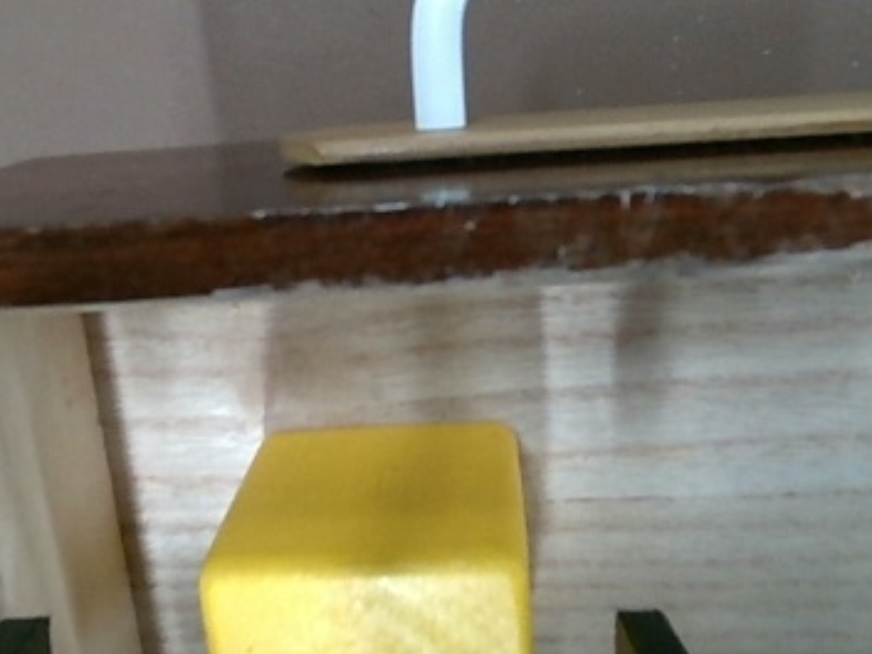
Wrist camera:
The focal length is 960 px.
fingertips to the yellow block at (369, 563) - 2.7 centimetres
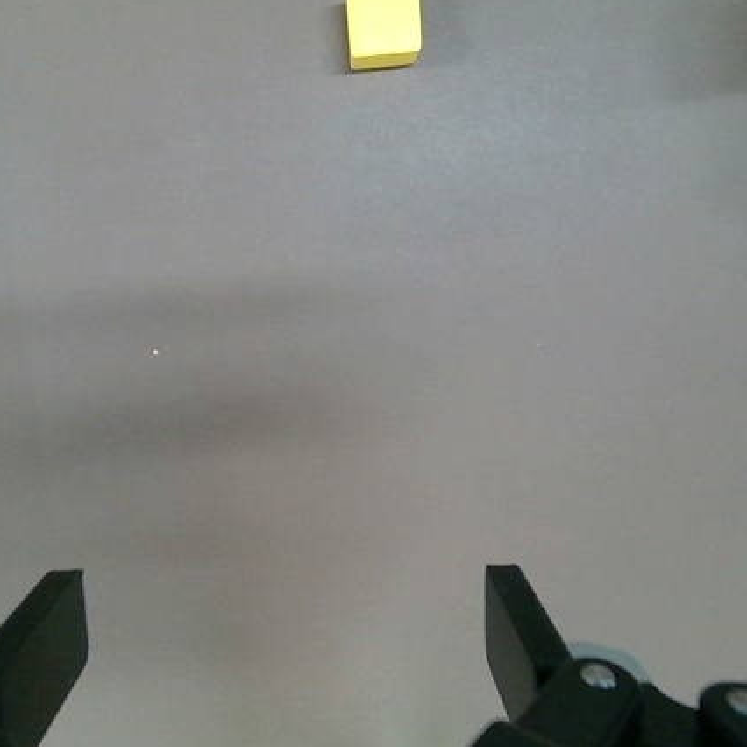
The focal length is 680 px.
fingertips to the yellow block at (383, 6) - 41.4 centimetres
